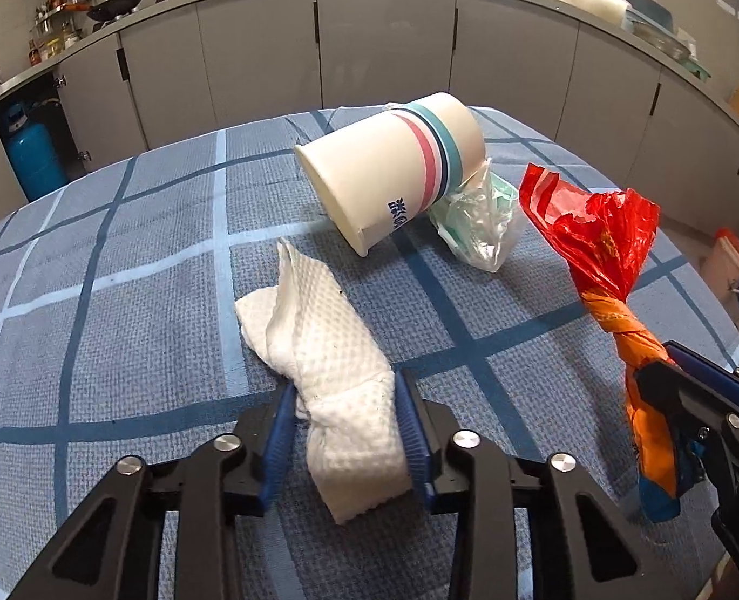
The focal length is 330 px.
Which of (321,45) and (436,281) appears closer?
(436,281)

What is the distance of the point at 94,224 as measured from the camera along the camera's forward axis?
206mm

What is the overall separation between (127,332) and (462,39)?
1.14 metres

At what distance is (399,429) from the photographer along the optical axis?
103 mm

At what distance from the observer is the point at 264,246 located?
18.5 cm

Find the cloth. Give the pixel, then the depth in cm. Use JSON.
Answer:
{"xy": [76, 266], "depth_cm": 17.5}

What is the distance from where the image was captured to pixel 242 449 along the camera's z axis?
0.240ft

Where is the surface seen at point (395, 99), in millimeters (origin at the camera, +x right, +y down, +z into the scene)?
(100, -675, 982)

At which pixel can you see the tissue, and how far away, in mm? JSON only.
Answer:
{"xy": [325, 342], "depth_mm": 120}

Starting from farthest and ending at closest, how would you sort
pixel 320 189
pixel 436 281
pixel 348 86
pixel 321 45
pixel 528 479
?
pixel 348 86, pixel 321 45, pixel 436 281, pixel 320 189, pixel 528 479

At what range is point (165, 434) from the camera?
0.11 meters

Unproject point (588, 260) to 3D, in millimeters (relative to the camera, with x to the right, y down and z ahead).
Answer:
(99, -17, 126)

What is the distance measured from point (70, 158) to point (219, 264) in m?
1.84

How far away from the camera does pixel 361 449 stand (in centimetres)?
10.0

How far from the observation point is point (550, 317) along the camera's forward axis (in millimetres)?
165

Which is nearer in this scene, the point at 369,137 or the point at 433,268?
the point at 369,137

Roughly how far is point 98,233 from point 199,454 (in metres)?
0.23

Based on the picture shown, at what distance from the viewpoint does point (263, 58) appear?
871 millimetres

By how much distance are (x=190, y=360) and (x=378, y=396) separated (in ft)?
0.28
